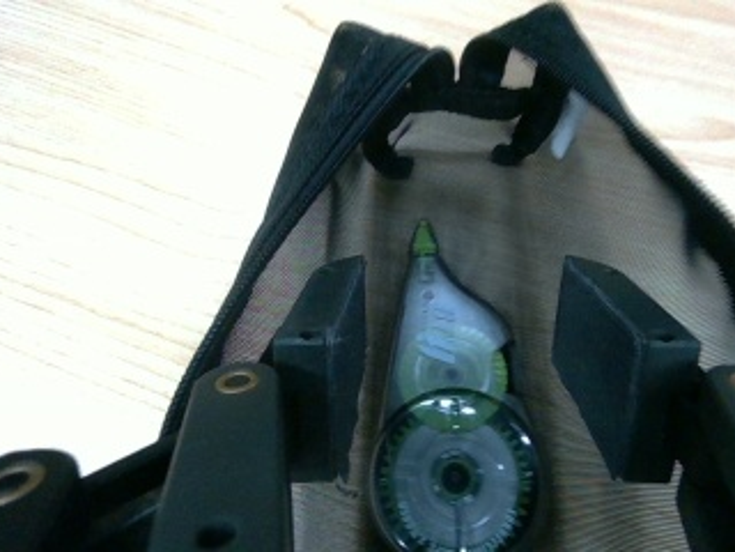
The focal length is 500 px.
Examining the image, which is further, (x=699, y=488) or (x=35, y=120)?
(x=35, y=120)

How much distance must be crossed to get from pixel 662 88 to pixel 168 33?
0.674 feet

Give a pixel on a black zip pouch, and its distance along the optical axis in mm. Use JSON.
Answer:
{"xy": [306, 196], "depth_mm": 100}

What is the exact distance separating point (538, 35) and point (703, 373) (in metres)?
0.091

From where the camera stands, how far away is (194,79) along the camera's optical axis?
0.691 ft

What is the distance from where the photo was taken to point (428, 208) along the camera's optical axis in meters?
0.176

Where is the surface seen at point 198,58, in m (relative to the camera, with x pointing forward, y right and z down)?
(0.215, -0.070, -0.091)

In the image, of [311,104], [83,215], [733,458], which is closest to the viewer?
[733,458]

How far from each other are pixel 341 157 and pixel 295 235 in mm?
77

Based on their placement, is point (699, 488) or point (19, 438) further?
point (19, 438)

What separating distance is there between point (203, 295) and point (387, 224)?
2.64 inches

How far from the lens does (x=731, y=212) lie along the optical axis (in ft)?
0.531

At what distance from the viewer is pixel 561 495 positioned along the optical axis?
13.8 cm

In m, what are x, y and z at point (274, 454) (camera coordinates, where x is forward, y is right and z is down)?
(0.057, -0.010, 0.020)

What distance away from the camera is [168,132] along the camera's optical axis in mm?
202

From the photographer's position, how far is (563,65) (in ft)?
0.373

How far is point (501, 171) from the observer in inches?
7.00

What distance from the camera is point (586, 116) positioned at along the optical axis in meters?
0.182
